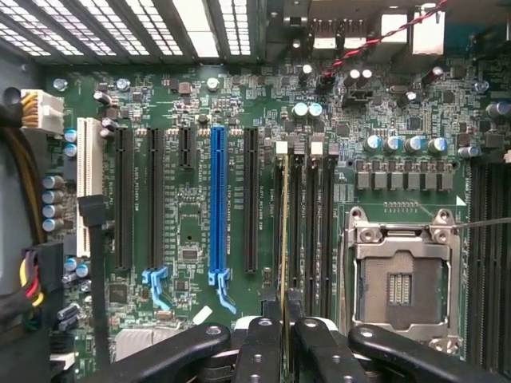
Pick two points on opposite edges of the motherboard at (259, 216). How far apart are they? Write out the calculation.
Real size ~ 27.1 cm
Endpoints: (45, 223), (468, 211)
Size in pixels = sqrt((468 - 45)**2 + (223 - 211)**2) = 423 px
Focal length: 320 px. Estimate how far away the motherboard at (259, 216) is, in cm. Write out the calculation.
Depth = focal length * real size / size in pixels = 320 * 27.1 / 423 = 20.5 cm
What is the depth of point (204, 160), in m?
0.204
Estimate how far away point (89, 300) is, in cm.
20.8
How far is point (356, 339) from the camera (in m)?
0.097
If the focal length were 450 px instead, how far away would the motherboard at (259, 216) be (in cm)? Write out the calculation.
Depth = focal length * real size / size in pixels = 450 * 27.1 / 423 = 28.8 cm
